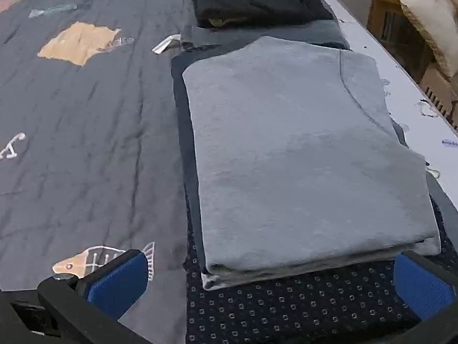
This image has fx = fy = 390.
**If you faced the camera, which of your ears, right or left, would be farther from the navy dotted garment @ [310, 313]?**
right

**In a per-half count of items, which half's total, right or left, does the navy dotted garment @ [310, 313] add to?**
right

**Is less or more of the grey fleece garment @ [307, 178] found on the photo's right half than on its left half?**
more

